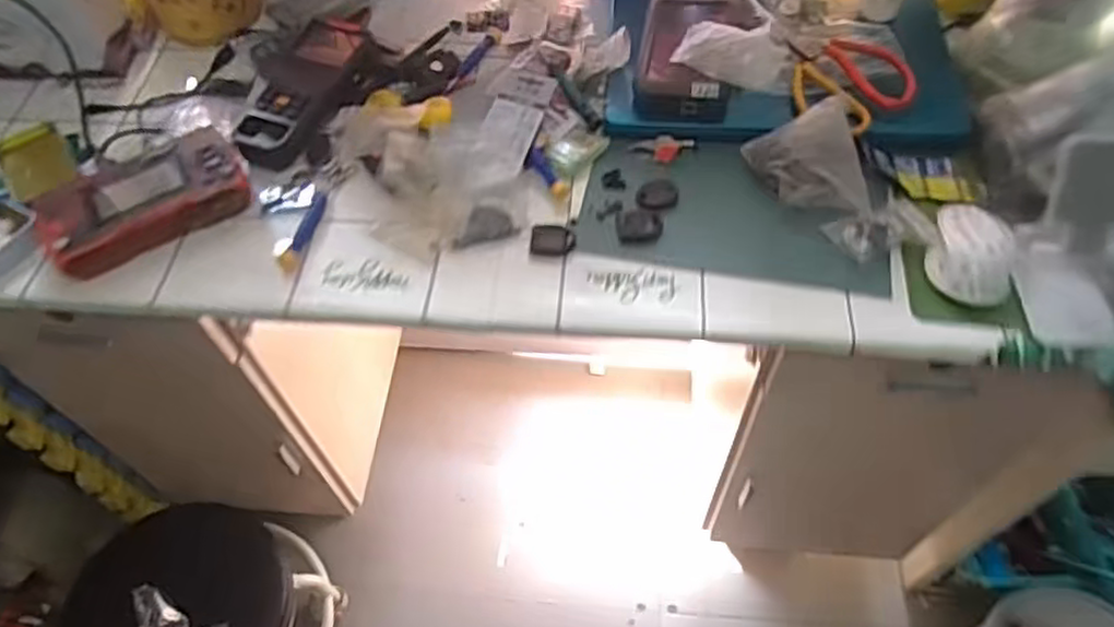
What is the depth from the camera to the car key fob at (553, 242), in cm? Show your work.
Edges: (529, 240), (576, 240)
Physical size across the line of sight ≈ 4.1 cm
Size in the image = 576 − 529 = 47 px
Focal length ≈ 770 px
Depth = focal length × physical size / size in the image = 770 × 4.1 / 47 = 67.2 cm
